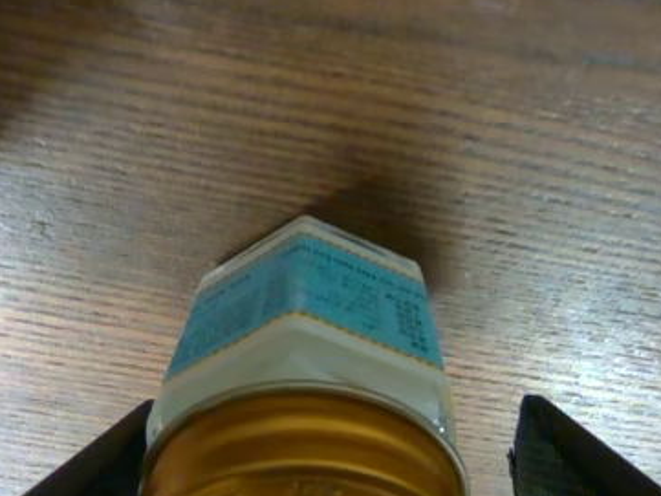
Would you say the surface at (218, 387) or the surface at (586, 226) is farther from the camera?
The surface at (586, 226).
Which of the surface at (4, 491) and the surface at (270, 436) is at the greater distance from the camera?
The surface at (4, 491).
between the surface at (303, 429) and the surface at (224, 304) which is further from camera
The surface at (224, 304).
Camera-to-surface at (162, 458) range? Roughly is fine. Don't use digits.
Seven centimetres.
